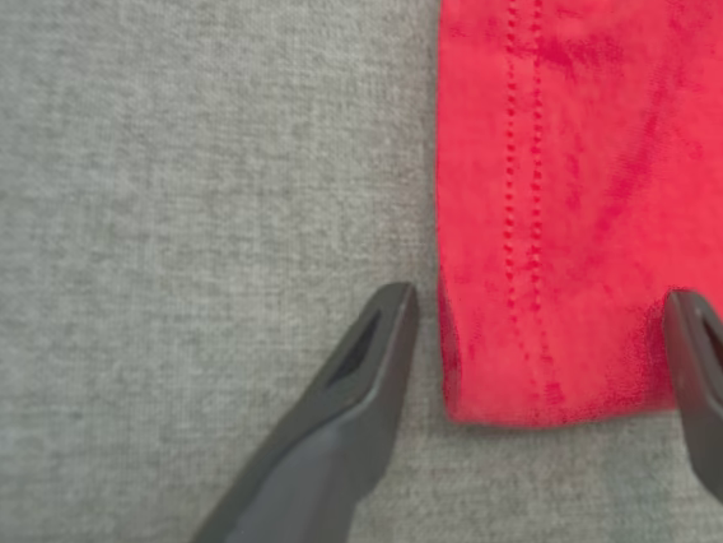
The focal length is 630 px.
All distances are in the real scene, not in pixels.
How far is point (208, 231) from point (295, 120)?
2.3 centimetres

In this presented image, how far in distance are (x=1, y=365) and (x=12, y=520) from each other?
0.020 metres

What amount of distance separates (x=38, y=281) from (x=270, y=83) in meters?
0.044

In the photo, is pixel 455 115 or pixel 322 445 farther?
pixel 455 115

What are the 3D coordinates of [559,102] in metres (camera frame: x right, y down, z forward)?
(0.035, -0.031, 0.108)

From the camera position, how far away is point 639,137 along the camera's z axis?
4.26 inches

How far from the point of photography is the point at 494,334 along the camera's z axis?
95 mm

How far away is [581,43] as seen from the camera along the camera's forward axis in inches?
4.30

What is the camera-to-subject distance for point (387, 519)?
0.089 metres

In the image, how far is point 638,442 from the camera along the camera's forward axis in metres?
0.094

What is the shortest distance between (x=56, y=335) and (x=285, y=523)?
0.044 m

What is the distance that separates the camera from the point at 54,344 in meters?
0.093

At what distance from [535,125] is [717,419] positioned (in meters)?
0.059

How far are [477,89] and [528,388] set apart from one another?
52mm

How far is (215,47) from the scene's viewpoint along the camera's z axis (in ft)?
0.356

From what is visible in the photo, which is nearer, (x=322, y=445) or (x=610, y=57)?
(x=322, y=445)

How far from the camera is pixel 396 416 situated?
0.088 metres

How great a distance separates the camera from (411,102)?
0.108 meters

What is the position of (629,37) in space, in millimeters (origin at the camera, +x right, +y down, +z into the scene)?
(50, -45, 110)

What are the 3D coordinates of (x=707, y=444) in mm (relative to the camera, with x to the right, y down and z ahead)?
(44, 23, 72)
